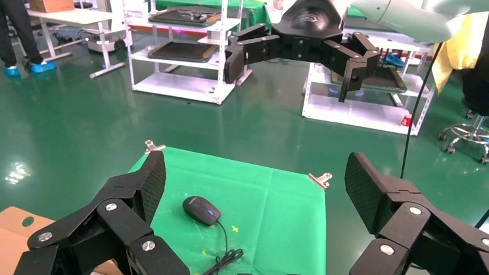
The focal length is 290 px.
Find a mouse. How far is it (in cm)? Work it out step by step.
Location: (199, 208)
Opposite edges: (185, 199), (217, 220)
Span in the image = √((217 - 185)² + (220 - 199)²) = 38 px
Actual span ≈ 9.9 cm
Depth = focal length × actual span / span in the image = 290 × 9.9 / 38 = 75.6 cm
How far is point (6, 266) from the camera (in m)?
0.583
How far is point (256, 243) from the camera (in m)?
0.665
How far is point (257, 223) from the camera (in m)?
0.714
